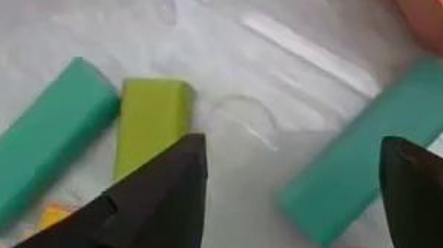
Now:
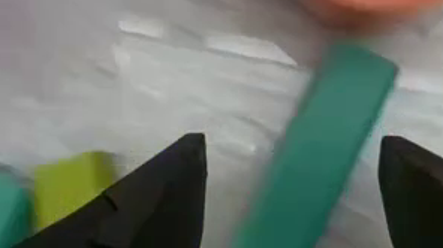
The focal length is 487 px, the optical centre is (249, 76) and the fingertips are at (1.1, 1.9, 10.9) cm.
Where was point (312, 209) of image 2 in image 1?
[356, 194]
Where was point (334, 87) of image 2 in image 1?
[408, 96]
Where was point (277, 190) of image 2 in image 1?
[330, 168]
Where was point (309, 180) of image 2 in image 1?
[362, 168]
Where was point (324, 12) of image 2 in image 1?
[422, 26]
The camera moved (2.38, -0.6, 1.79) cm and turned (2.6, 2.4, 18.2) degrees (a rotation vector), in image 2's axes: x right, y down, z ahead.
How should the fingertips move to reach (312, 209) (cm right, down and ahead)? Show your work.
In image 1: (356, 194)
Lens distortion: small
Without the rotation = (356, 194) rotated by (-2.6, -2.4, -18.2) degrees = (371, 180)
Shift in x = 371 - 312 = 59 px
Pixels from centre = 371 - 249 = 122 px
Depth = (focal length × move right - pixels from centre × move ahead) / shift = (487 × 2.38 - 122 × 1.79) / 59 = (1159.06 - 218.38) / 59 = 940.68 / 59 = 15.9 cm
Right of the camera = (x - centre x) × depth / focal length = (312 - 249) × 15.9 / 487 = 2.1 cm
Down from the camera = (y - centre y) × depth / focal length = (209 - 76) × 15.9 / 487 = 4.3 cm
Offset = (right, down, depth) - fingertips = (2.1, 4.3, 15.9) - (1.1, 1.9, 10.9) = (1.0, 2.4, 5.0) cm
Between the fingers? no
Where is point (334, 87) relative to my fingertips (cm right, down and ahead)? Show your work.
In image 1: (408, 96)
Lens distortion: small
Without the rotation = (408, 96) rotated by (-2.6, -2.4, -18.2) degrees = (388, 70)
Shift in x = 388 - 334 = 54 px
Pixels from centre = 388 - 249 = 139 px
Depth = (focal length × move right - pixels from centre × move ahead) / shift = (487 × 2.38 - 139 × 1.79) / 54 = (1159.06 - 248.81) / 54 = 910.25 / 54 = 16.9 cm
Right of the camera = (x - centre x) × depth / focal length = (334 - 249) × 16.9 / 487 = 2.9 cm
Down from the camera = (y - centre y) × depth / focal length = (87 - 76) × 16.9 / 487 = 0.4 cm
Offset = (right, down, depth) - fingertips = (2.9, 0.4, 16.9) - (1.1, 1.9, 10.9) = (1.8, -1.5, 6.0) cm
Between the fingers? no
